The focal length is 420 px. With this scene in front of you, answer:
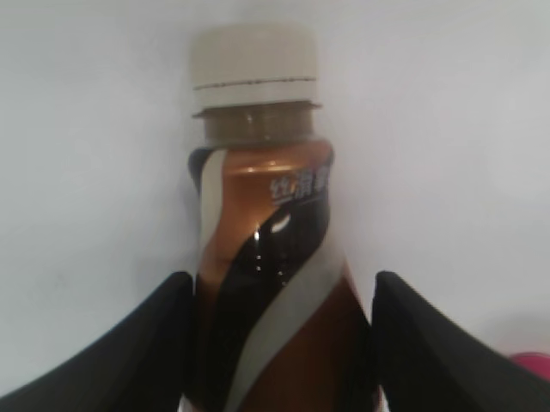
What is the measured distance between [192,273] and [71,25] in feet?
0.271

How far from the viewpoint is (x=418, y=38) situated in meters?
0.122

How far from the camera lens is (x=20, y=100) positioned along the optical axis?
124 mm

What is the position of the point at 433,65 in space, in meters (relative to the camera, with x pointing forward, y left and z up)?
(0.124, -0.046, 0.037)

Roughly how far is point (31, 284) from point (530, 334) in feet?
0.575

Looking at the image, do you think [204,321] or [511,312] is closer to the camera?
[204,321]

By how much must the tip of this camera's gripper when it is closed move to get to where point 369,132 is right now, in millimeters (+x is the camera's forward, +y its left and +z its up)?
(9, -27, 50)

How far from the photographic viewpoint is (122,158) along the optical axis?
0.130 m

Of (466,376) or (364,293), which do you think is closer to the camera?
(466,376)

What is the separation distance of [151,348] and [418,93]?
100 millimetres

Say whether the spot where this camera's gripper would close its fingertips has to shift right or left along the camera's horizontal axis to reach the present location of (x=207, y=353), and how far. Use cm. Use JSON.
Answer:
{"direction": "left", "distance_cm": 1.8}

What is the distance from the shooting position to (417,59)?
0.406ft

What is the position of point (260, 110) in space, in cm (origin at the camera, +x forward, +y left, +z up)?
(8.7, 0.3, 1.7)

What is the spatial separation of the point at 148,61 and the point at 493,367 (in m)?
0.111

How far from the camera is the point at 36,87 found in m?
0.123

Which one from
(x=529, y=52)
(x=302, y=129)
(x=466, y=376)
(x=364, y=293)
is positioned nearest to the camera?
(x=466, y=376)

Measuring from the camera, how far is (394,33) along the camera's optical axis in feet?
0.398

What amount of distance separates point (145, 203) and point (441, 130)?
0.312 feet

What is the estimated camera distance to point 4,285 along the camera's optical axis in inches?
5.60

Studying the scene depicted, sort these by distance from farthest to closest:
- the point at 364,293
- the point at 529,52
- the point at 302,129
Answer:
the point at 364,293 → the point at 529,52 → the point at 302,129

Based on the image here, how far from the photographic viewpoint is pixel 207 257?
9.9cm

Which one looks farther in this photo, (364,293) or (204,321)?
(364,293)

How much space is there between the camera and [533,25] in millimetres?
122

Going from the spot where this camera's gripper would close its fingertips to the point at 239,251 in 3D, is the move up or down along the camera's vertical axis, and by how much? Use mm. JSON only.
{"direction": "up", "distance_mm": 19}

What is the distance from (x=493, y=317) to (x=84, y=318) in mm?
143

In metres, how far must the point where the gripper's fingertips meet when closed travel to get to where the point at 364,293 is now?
0.039

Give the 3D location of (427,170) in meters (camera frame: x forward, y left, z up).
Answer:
(0.134, -0.048, 0.007)
